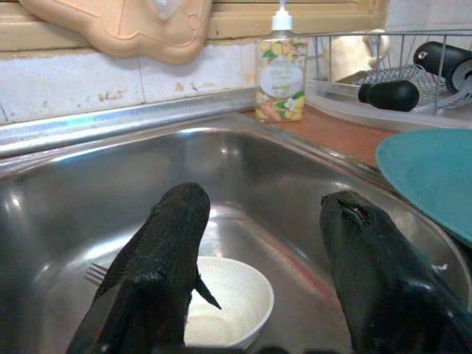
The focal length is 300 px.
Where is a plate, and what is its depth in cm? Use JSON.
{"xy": [426, 164], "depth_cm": 26.4}
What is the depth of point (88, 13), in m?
0.379
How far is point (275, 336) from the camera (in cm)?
31.1
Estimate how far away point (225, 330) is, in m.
0.315
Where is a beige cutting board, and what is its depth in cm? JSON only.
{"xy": [123, 27], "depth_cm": 40.1}
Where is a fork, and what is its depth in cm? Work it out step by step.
Location: (96, 272)
Edge pixels: (91, 282), (99, 265)
Apparent size = sqrt((99 - 91)**2 + (282 - 265)**2) = 19 px
Actual size ~ 2.2 cm
Depth = focal length * actual size / apparent size = 300 * 2.2 / 19 = 34.7 cm
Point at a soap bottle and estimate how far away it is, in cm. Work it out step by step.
Location: (281, 59)
Edge pixels: (256, 60), (305, 61)
Apparent size = sqrt((305 - 256)**2 + (61 - 60)**2) = 49 px
Actual size ~ 7.1 cm
Depth = focal length * actual size / apparent size = 300 * 7.1 / 49 = 43.5 cm
